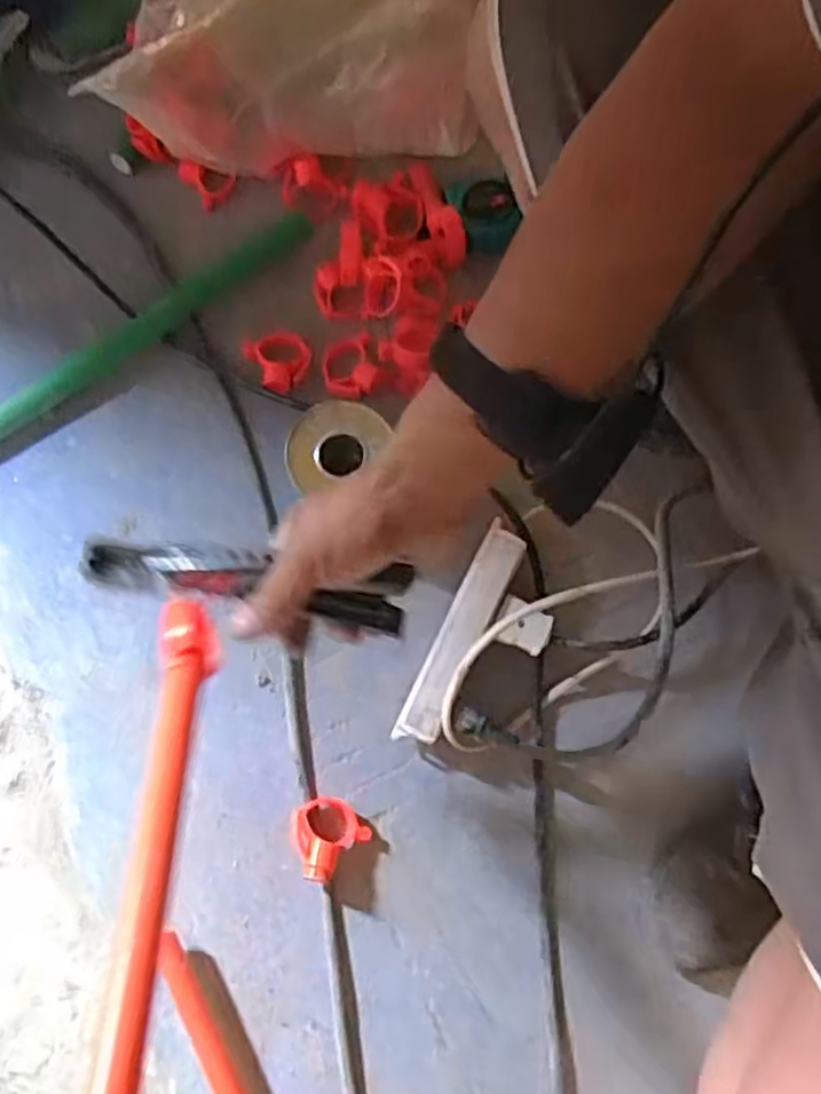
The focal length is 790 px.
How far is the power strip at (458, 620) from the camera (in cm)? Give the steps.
Edges: (511, 531), (413, 739)
Physical span across the view ≈ 17.3 cm
Apparent span = √((511 − 413)² + (739 − 531)²) = 230 px
Distance = focal length × physical span / apparent span = 790 × 17.3 / 230 = 59.4 cm
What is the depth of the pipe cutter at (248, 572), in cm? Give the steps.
Edges: (79, 564), (403, 592)
Physical span across the view ≈ 18.0 cm
Apparent span = √((403 − 79)² + (592 − 564)²) = 325 px
Distance = focal length × physical span / apparent span = 790 × 18.0 / 325 = 43.8 cm
